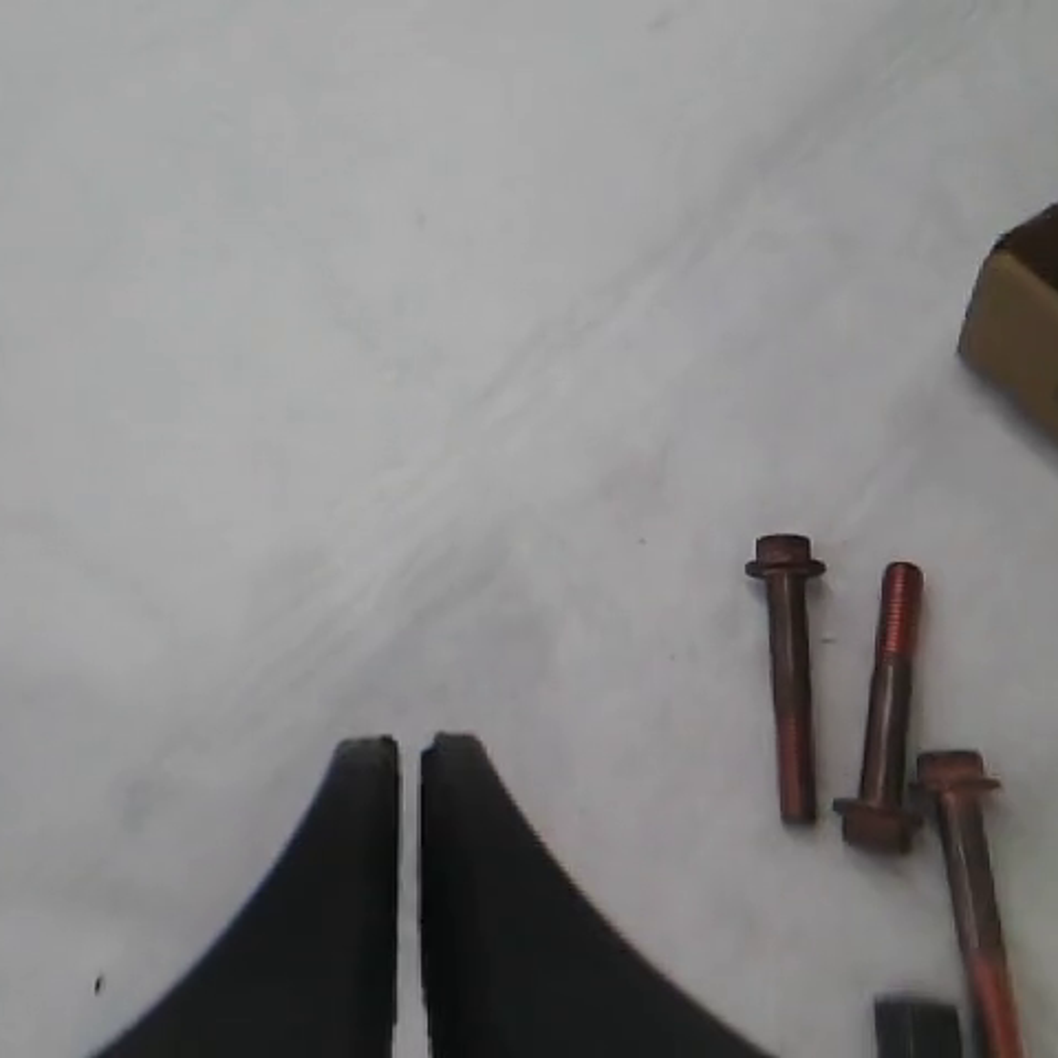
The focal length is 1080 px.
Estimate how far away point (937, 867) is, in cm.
26.6
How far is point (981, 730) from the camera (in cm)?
27.5
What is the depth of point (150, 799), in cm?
33.5
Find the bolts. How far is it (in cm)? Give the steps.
Position in the image: (882, 704)
Edges: (875, 851), (880, 598)
Size in pixels = sqrt((880 - 875)^2 + (851 - 598)^2) = 253 px
Physical size: about 6.4 cm
Distance = focal length * physical size / size in pixels = 1080 * 6.4 / 253 = 27.3 cm
